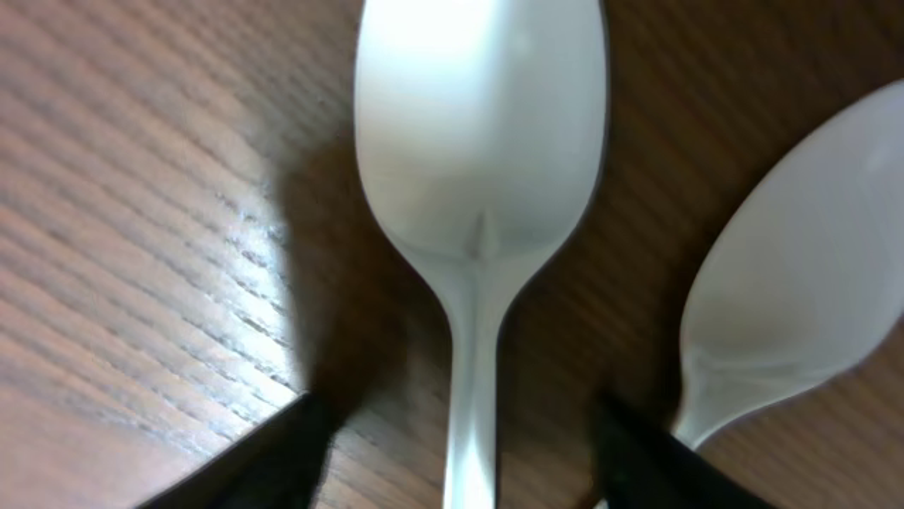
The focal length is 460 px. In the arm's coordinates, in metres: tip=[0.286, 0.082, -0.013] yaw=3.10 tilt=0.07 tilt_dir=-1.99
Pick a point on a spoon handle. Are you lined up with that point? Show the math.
Spoon handle: at (478, 447)
Where the gripper would land: (450, 417)
Offset right in the picture ≈ 0.005 m
Offset up in the picture ≈ -0.003 m
Picture right, in the arm's axes = (cos(yaw), sin(yaw)) = (cos(3.10), sin(3.10)) = (-0.999, 0.042)
Picture up, in the arm's axes = (-sin(yaw), cos(yaw)) = (-0.042, -0.999)
Move = offset right * picture right + offset up * picture up = 0.005 * (-0.999, 0.042) + (-0.003) * (-0.042, -0.999) = (-0.005, 0.003) m
Target = tip + move = (0.286, 0.082) + (-0.005, 0.003) = (0.281, 0.085) m
Distance to move = sqrt((-0.005)^2 + 0.003^2) = 0.006 m
Lined up (within 0.02 m)? 0.006 < 0.02, so yes
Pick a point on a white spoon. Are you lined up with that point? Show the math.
White spoon: at (482, 77)
Where the gripper would land: (450, 417)
Offset right in the picture ≈ 0.004 m
Offset up in the picture ≈ 0.066 m
Picture right, in the arm's axes = (cos(yaw), sin(yaw)) = (cos(3.10), sin(3.10)) = (-0.999, 0.042)
Picture up, in the arm's axes = (-sin(yaw), cos(yaw)) = (-0.042, -0.999)
Move = offset right * picture right + offset up * picture up = 0.004 * (-0.999, 0.042) + 0.066 * (-0.042, -0.999) = (-0.007, -0.066) m
Target = tip + move = (0.286, 0.082) + (-0.007, -0.066) = (0.279, 0.016) m
Distance to move = sqrt((-0.007)^2 + (-0.066)^2) = 0.066 m
Lined up (within 0.02 m)? 0.066 >= 0.02, so no
